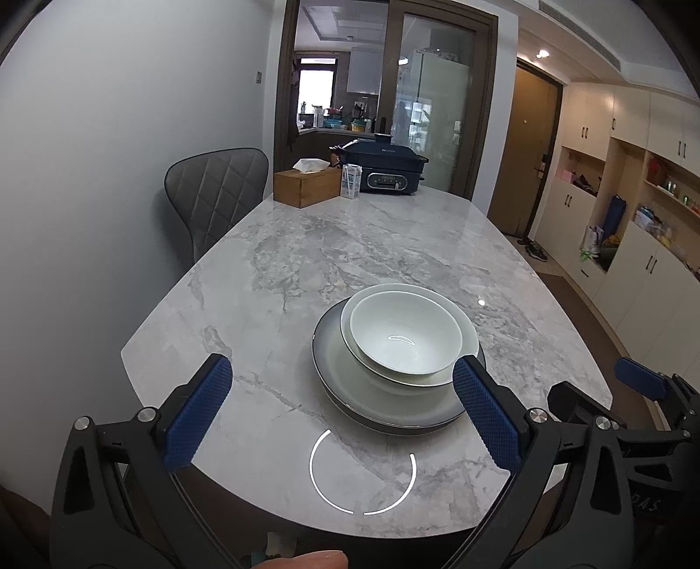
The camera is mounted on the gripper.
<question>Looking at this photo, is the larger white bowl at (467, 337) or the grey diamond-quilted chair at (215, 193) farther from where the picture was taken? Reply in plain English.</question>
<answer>I think the grey diamond-quilted chair.</answer>
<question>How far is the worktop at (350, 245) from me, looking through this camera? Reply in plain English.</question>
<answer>Roughly 0.607 meters.</answer>
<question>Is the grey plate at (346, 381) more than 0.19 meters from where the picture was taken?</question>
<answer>yep</answer>
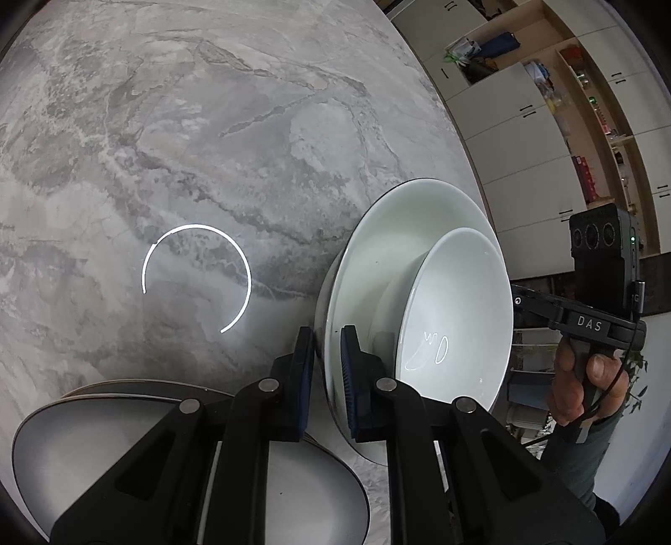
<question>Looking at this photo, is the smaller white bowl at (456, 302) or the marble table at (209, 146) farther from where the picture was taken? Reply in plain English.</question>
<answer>I think the smaller white bowl.</answer>
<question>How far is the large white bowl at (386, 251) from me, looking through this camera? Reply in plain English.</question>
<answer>Roughly 0.150 meters.</answer>
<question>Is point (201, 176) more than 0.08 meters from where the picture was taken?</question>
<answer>yep</answer>
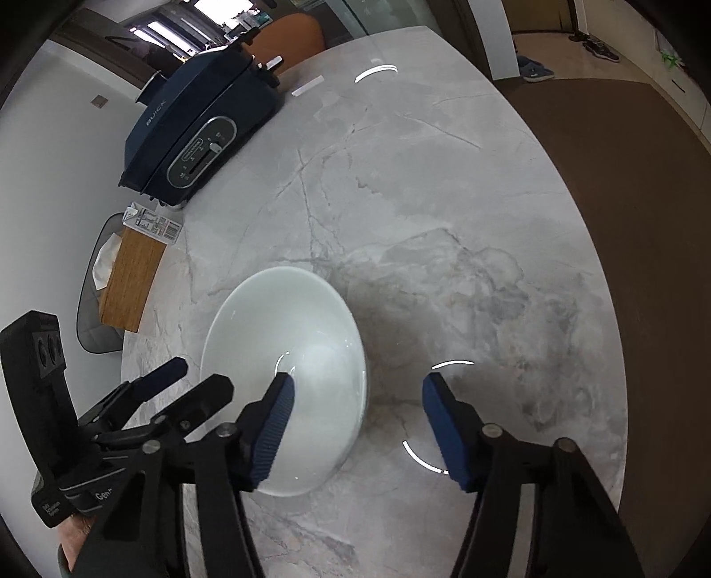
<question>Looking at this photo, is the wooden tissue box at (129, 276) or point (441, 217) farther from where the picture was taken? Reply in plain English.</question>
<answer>I think the wooden tissue box at (129, 276).</answer>
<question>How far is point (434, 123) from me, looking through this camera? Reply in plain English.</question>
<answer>Roughly 0.185 meters.</answer>
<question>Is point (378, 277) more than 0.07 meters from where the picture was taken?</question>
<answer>yep</answer>
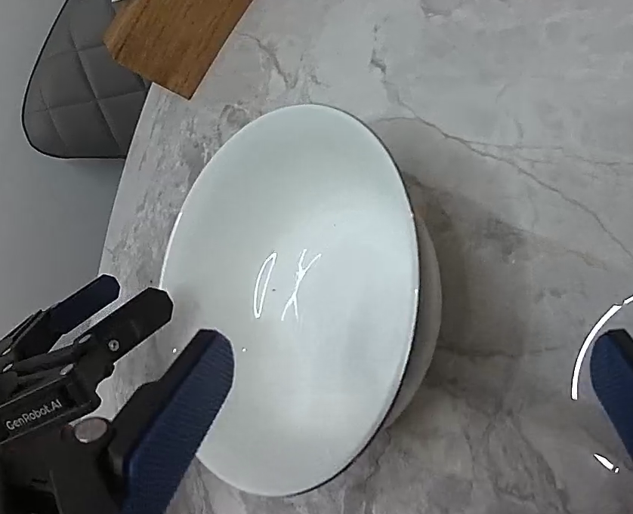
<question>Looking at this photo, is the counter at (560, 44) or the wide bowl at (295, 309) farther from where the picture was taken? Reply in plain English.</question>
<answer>I think the wide bowl.</answer>
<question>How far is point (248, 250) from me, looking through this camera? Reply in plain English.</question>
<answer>Roughly 0.243 meters.</answer>
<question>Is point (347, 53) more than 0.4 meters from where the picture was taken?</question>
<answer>nope</answer>
